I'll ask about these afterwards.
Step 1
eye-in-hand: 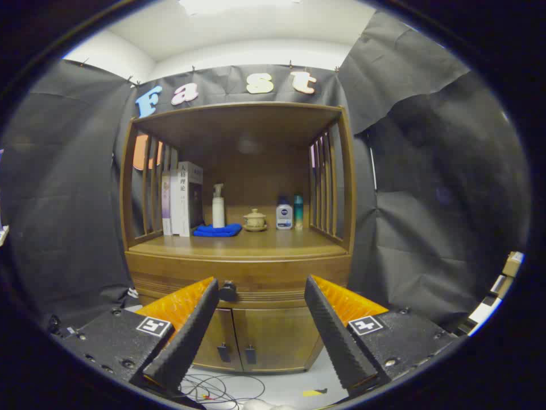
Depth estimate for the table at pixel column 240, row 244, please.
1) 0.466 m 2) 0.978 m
1
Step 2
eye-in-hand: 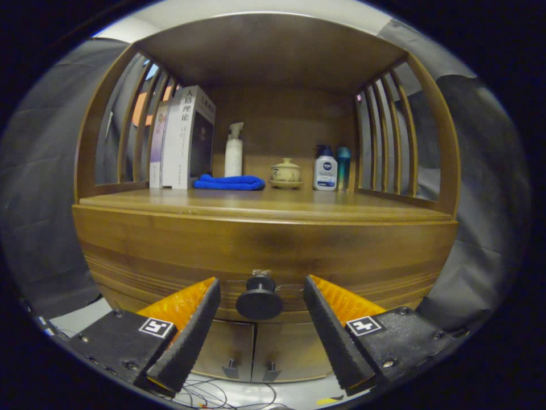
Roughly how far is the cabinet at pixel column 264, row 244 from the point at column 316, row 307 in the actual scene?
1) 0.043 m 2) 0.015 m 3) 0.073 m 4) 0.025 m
3
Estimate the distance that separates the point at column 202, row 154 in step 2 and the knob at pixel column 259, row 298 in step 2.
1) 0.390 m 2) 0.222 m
1
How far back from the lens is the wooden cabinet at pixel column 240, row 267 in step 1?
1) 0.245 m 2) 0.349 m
2
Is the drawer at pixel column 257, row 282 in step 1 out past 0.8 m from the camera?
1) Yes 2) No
2
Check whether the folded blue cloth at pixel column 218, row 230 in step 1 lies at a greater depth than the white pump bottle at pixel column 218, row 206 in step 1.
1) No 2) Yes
1
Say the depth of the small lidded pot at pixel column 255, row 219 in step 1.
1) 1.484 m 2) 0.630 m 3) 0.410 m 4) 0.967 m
2
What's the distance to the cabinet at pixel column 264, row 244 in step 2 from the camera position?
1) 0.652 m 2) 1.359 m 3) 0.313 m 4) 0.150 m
4
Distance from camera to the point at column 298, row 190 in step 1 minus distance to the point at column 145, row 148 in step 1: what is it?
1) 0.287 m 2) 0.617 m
1
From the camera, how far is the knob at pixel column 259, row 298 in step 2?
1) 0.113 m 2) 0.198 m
1
